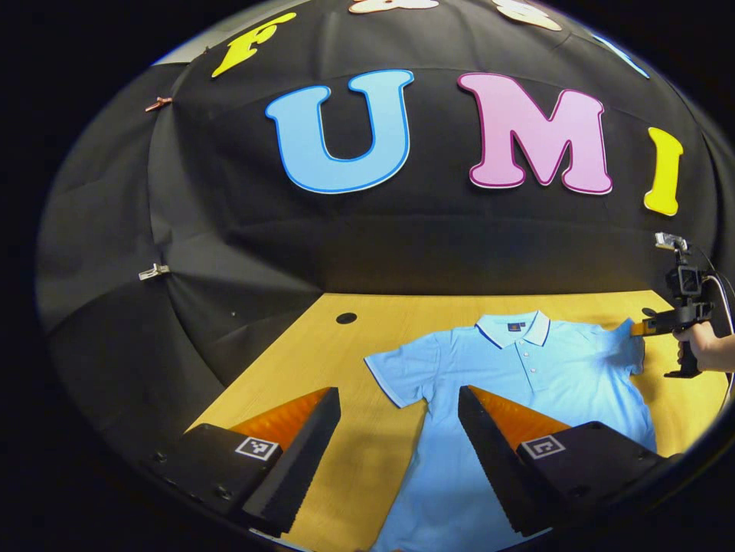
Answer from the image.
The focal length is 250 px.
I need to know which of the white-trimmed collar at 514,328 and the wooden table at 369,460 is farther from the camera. the white-trimmed collar
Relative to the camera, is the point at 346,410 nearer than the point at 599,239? yes
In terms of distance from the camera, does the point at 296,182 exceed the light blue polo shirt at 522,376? yes
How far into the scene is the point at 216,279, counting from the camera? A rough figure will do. approx. 24 in
